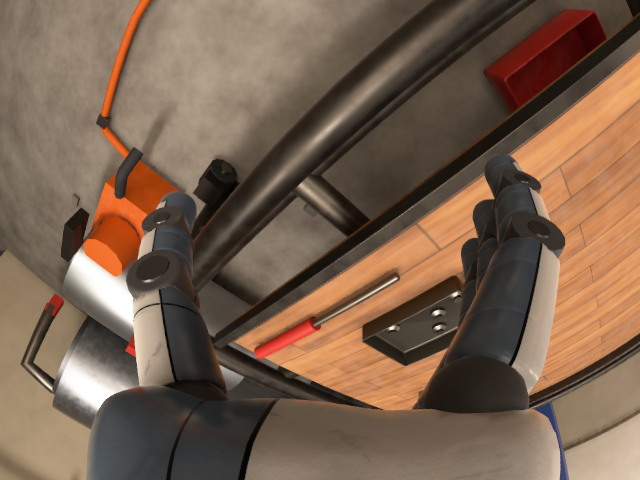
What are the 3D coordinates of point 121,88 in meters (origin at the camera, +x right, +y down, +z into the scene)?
(-1.058, -0.808, 1.233)

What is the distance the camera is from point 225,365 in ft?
3.448

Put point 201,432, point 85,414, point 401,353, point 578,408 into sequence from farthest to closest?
point 578,408 > point 85,414 > point 401,353 > point 201,432

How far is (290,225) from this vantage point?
68.07 inches

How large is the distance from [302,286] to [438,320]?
1.140 ft

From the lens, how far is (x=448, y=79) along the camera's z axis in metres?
1.138

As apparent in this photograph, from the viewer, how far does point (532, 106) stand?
0.362 meters

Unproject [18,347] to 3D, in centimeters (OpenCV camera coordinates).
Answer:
(-322.3, 114.9, 193.7)

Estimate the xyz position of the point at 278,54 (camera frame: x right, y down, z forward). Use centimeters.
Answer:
(-18.1, -80.7, 114.2)

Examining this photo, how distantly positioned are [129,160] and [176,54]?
1.838 feet

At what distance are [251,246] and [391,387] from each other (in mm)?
1206

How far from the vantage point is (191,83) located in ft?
4.045

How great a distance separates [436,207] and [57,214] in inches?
106.98

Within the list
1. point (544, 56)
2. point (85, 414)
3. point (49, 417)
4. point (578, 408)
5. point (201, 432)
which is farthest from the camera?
point (578, 408)

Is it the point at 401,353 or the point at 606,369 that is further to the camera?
the point at 606,369

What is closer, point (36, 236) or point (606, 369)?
point (606, 369)

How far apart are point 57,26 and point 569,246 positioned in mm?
2454

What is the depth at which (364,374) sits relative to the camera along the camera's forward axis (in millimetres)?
939

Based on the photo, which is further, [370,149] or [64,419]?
[64,419]

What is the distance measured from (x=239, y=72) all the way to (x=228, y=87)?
0.301 feet

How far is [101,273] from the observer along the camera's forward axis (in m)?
1.302

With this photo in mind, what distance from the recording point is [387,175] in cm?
147.9

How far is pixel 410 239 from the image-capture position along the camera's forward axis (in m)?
0.570
